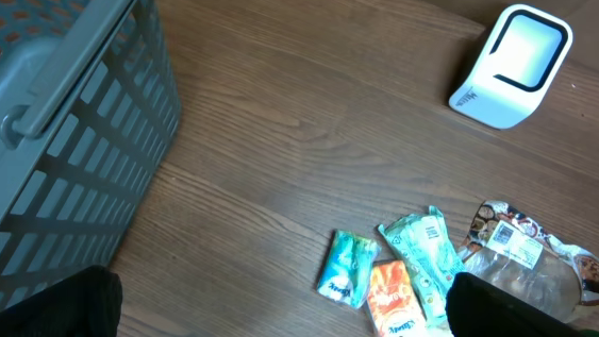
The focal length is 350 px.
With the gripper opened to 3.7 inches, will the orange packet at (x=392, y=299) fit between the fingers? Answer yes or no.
Yes
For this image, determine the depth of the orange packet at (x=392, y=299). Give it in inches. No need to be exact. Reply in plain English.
15 inches from the camera.
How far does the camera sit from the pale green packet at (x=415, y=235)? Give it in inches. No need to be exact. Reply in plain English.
It's 16 inches away.
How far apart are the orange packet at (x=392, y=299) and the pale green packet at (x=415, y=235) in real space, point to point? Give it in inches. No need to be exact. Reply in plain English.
Estimated: 3 inches.
